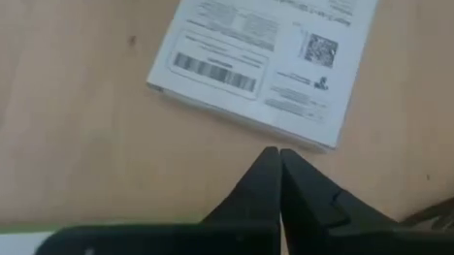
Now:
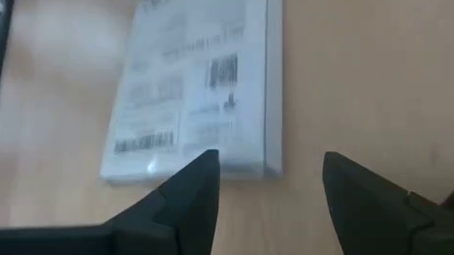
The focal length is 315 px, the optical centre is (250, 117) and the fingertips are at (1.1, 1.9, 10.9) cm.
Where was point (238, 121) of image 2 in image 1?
[325, 105]
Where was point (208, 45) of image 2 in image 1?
[311, 14]
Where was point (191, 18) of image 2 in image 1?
out of view
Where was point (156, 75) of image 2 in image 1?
[244, 6]
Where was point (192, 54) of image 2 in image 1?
[292, 12]
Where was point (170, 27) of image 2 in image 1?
out of view
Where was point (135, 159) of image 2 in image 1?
[201, 85]
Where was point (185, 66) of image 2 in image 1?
[282, 19]
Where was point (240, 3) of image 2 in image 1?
out of view
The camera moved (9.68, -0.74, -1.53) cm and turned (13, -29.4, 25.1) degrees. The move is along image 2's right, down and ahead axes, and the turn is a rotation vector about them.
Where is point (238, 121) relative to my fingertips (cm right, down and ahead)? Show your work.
Match in image 1: (325, 105)
Lens distortion: small
Without the rotation = (325, 105) rotated by (-13, 29.4, -25.1) degrees = (536, 100)
Shift in x = 536 - 238 = 298 px
Pixels from centre = 536 - 250 = 286 px
Depth = (focal length * move right - pixels from centre * move ahead) / shift = (315 * 9.68 - 286 * (-1.53)) / 298 = (3049.2 - (-437.58)) / 298 = 3486.78 / 298 = 11.7 cm
Right of the camera = (x - centre x) * depth / focal length = (238 - 250) * 11.7 / 315 = -0.4 cm
Down from the camera = (y - centre y) * depth / focal length = (121 - 117) * 11.7 / 315 = 0.1 cm
Offset = (right, down, depth) - fingertips = (-0.4, 0.1, 11.7) - (1.1, 1.9, 10.9) = (-1.5, -1.8, 0.8) cm
Is that point where the fingertips would close? maybe
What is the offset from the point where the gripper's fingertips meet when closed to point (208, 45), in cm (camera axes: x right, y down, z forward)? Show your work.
Match in image 1: (311, 14)
Lens distortion: small
Without the rotation = (311, 14) rotated by (-13, 29.4, -25.1) degrees = (451, 17)
Shift in x = 451 - 208 = 243 px
Pixels from centre = 451 - 250 = 201 px
Depth = (focal length * move right - pixels from centre * move ahead) / shift = (315 * 9.68 - 201 * (-1.53)) / 243 = (3049.2 - (-307.53)) / 243 = 3356.73 / 243 = 13.8 cm
Right of the camera = (x - centre x) * depth / focal length = (208 - 250) * 13.8 / 315 = -1.8 cm
Down from the camera = (y - centre y) * depth / focal length = (45 - 117) * 13.8 / 315 = -3.2 cm
Offset = (right, down, depth) - fingertips = (-1.8, -3.2, 13.8) - (1.1, 1.9, 10.9) = (-2.9, -5.1, 2.9) cm
Is that point where the fingertips would close? no
